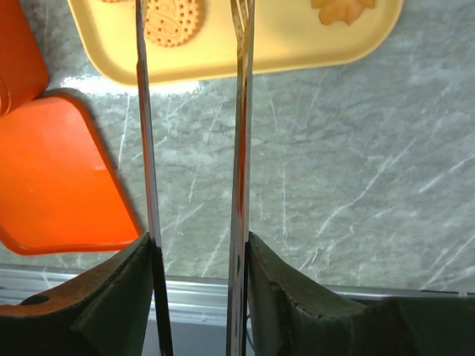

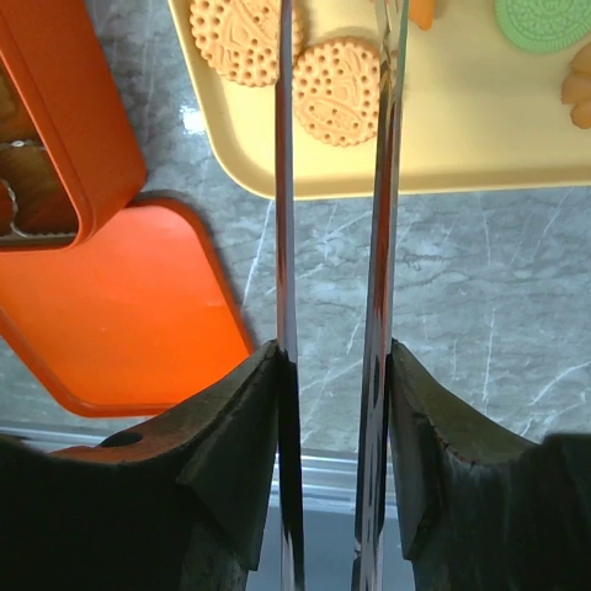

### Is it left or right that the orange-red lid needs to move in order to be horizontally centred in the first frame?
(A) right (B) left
A

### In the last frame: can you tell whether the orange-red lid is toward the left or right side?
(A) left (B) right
A

